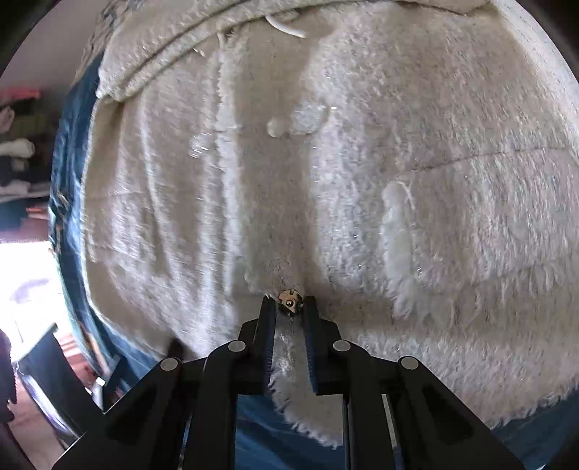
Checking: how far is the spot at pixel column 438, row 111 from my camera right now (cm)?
About 6.5 centimeters from the camera.
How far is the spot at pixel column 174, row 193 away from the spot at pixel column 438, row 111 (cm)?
I'd say 14.2 centimeters.
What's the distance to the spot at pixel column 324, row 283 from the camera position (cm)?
It's roughly 10.3 centimeters from the lens.
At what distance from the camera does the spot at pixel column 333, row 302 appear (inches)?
4.1 inches from the camera.
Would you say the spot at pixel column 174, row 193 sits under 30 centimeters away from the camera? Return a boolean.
true
